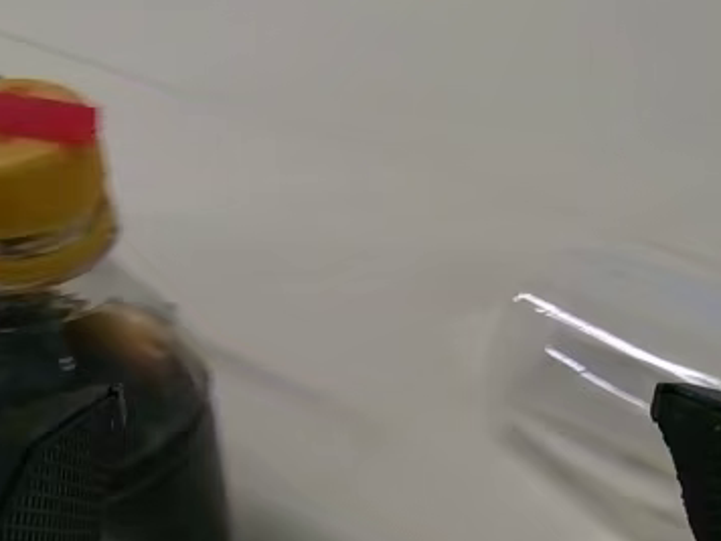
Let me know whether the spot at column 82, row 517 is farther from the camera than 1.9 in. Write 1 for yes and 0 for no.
1
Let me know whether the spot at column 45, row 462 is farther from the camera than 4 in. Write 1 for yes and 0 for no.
0
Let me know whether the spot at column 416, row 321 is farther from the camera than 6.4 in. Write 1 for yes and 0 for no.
1
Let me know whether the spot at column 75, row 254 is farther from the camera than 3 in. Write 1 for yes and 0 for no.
1
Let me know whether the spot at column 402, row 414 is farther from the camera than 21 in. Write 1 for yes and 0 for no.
0
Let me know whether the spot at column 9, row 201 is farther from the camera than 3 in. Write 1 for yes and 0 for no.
1
